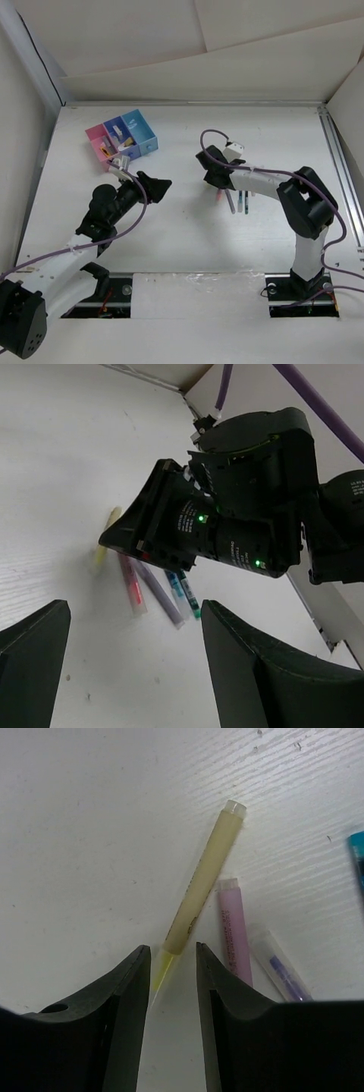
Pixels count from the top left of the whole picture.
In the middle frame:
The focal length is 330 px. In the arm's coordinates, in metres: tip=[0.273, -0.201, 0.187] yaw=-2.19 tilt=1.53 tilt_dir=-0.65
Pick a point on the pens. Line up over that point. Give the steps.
Pens: at (157, 595)
Spot straight below the gripper: (7, 695)
Offset right in the picture ≈ 0.157 m
Offset up in the picture ≈ 0.151 m
Picture right, in the arm's axes = (cos(yaw), sin(yaw)) = (cos(-2.19), sin(-2.19)) = (-0.580, -0.814)
Picture up, in the arm's axes = (-sin(yaw), cos(yaw)) = (0.814, -0.580)
Move = offset right × picture right + offset up × picture up = 0.157 × (-0.580, -0.814) + 0.151 × (0.814, -0.580) = (0.032, -0.215) m
Goal = tip + move = (0.273, -0.201) + (0.032, -0.215) = (0.305, -0.416) m
Length of the move = √(0.032² + (-0.215)²) = 0.217 m
Lined up before the move (within 0.02 m)? 0.217 ≥ 0.02, so no
